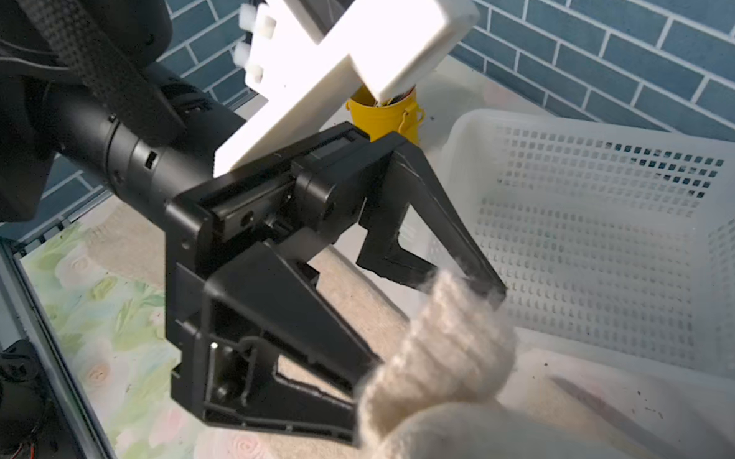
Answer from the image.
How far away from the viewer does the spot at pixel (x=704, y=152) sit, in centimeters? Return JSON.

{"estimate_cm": 44.0}

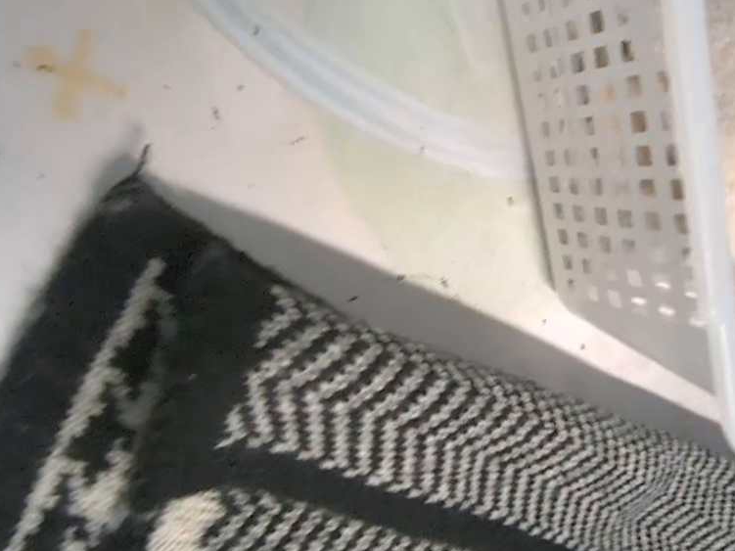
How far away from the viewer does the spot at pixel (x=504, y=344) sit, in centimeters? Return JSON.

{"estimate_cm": 28.2}

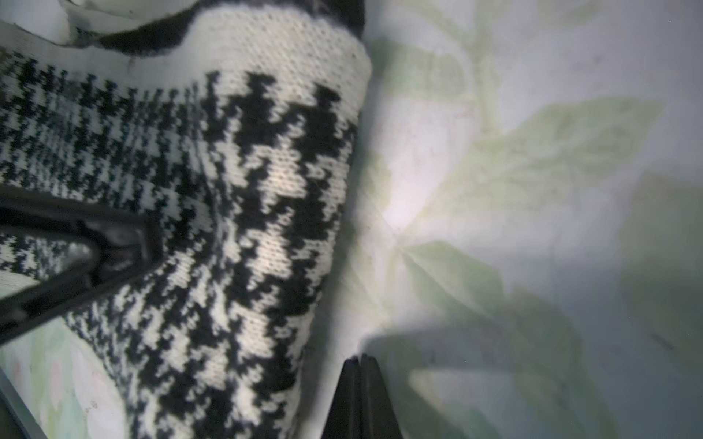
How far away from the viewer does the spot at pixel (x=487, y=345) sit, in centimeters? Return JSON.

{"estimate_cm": 7.9}

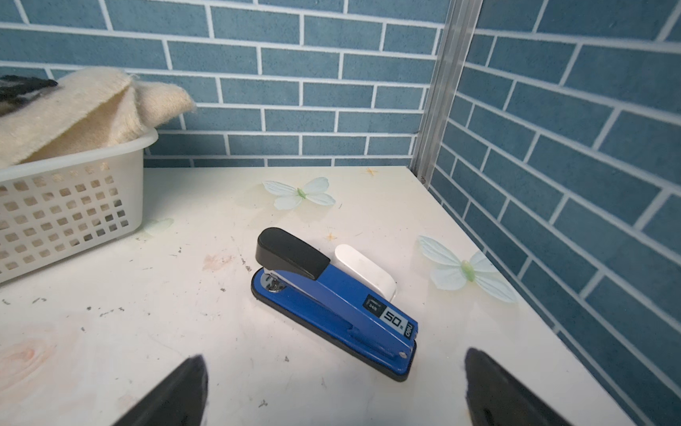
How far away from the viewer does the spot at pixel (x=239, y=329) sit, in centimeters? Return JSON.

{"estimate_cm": 21.7}

